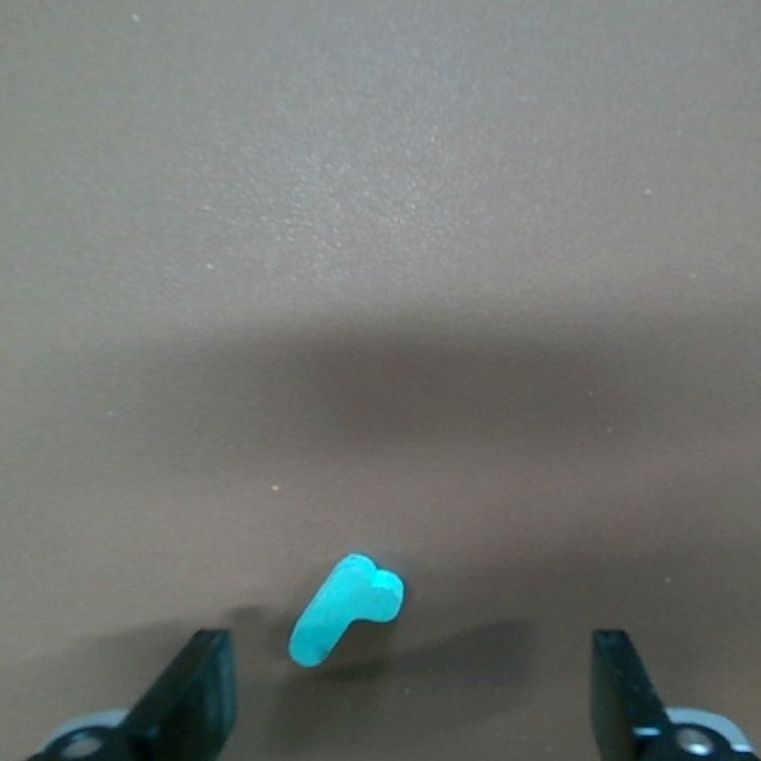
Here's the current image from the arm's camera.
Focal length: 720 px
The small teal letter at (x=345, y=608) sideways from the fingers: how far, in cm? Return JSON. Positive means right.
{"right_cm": -1.4}
